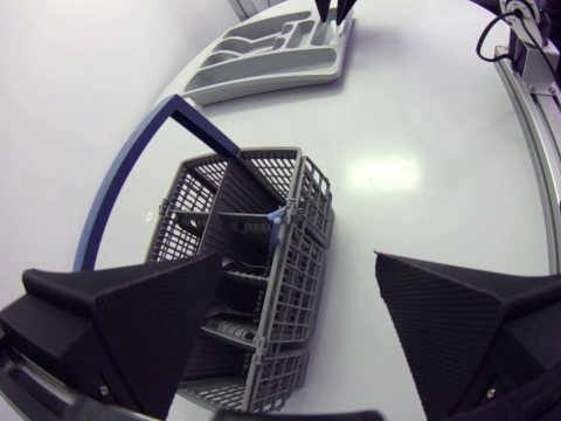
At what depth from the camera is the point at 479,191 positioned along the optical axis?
0.236 m

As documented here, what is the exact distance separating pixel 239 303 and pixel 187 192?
133 millimetres

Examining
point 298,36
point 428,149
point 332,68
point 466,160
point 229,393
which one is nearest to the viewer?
point 229,393

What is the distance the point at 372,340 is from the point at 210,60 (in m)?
0.658

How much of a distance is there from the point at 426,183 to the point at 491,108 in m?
0.165

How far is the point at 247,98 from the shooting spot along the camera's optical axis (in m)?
0.493

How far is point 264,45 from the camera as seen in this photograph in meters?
0.560

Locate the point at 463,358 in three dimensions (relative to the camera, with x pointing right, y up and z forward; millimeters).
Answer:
(44, -38, 46)

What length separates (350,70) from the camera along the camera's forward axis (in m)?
0.405

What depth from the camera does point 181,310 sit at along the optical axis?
0.244 ft

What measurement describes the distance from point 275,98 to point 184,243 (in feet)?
1.008

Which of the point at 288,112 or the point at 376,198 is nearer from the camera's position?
the point at 376,198

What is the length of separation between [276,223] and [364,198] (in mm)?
149

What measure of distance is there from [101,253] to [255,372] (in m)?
0.532

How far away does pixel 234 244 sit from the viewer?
24.8 centimetres

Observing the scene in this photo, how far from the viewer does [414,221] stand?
26.1cm

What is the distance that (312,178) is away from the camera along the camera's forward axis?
0.224 m

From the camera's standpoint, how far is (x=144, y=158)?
58.1cm

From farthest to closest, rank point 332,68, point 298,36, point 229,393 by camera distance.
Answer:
point 298,36 → point 332,68 → point 229,393

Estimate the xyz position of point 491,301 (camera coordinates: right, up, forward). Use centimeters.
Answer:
(4.3, -2.0, 4.0)

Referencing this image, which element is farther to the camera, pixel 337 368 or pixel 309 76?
pixel 309 76

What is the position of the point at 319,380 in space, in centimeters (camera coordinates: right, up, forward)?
(3.7, -17.8, 23.3)
